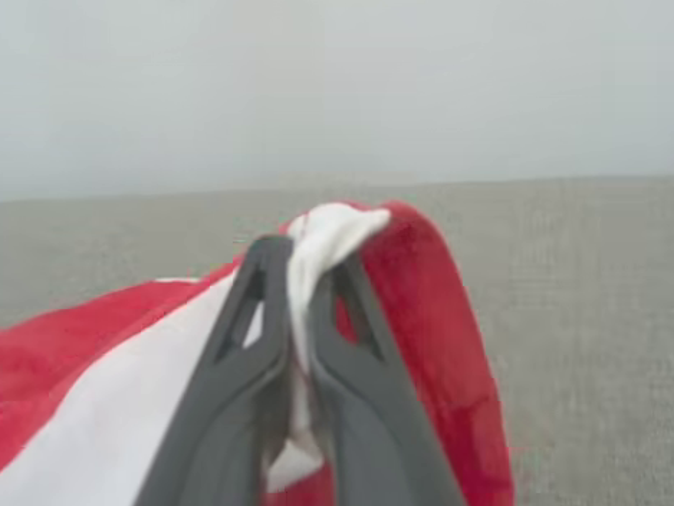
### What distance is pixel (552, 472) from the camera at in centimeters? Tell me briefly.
22.8 cm from the camera.

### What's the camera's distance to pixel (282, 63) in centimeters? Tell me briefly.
58.9 cm, roughly.

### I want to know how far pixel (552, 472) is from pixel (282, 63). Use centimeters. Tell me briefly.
44.4 cm or so.

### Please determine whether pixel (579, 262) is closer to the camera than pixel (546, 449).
no

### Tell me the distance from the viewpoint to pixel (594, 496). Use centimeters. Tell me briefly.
Looks like 21.9 cm.

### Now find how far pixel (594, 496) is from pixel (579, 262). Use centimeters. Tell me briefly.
The distance is about 12.9 cm.

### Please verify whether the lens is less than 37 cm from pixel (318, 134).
no

